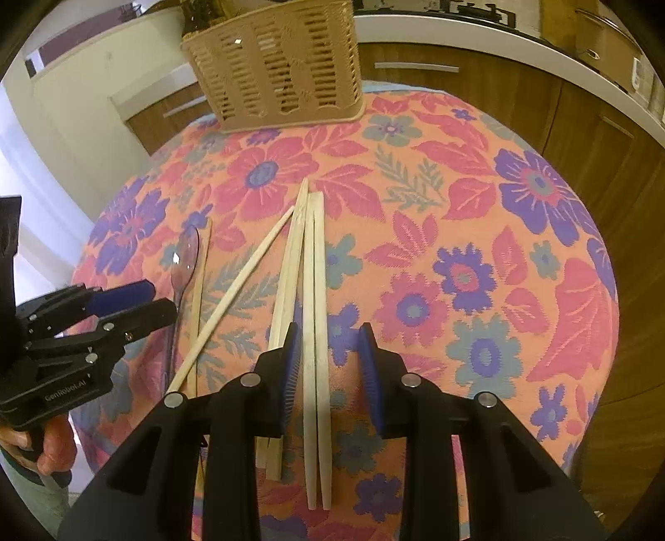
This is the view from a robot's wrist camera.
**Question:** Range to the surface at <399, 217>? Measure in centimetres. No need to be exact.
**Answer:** roughly 17 cm

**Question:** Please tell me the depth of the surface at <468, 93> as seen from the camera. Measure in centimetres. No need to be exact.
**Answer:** roughly 33 cm

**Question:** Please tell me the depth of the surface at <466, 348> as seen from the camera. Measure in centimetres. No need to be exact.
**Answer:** roughly 12 cm

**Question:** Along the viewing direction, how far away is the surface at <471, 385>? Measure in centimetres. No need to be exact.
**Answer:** roughly 11 cm

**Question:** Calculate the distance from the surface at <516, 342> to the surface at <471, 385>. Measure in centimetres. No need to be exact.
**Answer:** roughly 4 cm

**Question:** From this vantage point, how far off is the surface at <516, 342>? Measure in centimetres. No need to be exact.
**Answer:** roughly 11 cm

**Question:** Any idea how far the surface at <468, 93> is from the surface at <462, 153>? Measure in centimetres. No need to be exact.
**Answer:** roughly 29 cm

